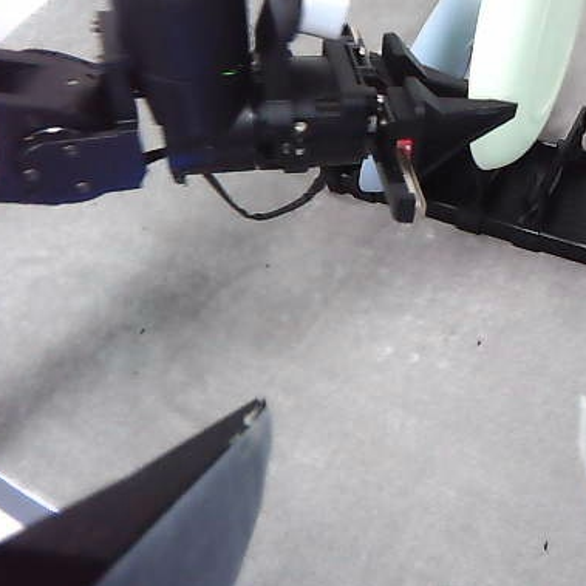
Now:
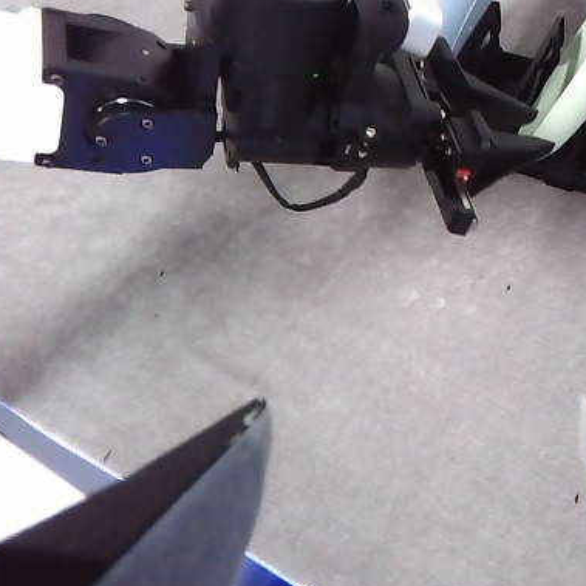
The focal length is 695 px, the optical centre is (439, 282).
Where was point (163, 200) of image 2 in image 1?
[145, 261]
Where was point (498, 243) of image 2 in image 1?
[469, 301]
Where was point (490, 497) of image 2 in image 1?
[463, 546]
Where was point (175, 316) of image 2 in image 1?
[155, 373]
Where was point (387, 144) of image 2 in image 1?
moved
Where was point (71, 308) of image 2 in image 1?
[51, 366]
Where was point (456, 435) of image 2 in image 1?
[430, 486]
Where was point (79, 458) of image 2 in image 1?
hidden
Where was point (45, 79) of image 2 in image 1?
moved
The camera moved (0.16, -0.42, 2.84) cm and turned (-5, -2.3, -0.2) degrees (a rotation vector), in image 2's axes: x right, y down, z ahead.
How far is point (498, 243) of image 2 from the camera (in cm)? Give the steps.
In image 1: (469, 301)
Lens distortion: small
Corrected for the turn = (469, 301) rotated by (5, 2.3, 0.2) degrees = (497, 240)
Disparity in y = 240 − 243 = -3 px, too small to triangulate
Depth by eye ≈ 56.1 cm
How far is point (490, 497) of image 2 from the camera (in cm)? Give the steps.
In image 1: (463, 546)
Lens distortion: small
Corrected for the turn = (463, 546) rotated by (5, 2.3, 0.2) degrees = (489, 479)
Disparity in y = 479 − 497 = -18 px
Pixels from centre = 479 − 282 = 197 px
Depth = (focal length × move down − pixels from centre × move ahead) / disparity = (695 × (-0.42) − 197 × 2.84) / (-18) = (-291.9 − 559.48) / (-18) = -851.38 / (-18) = 47.3 cm
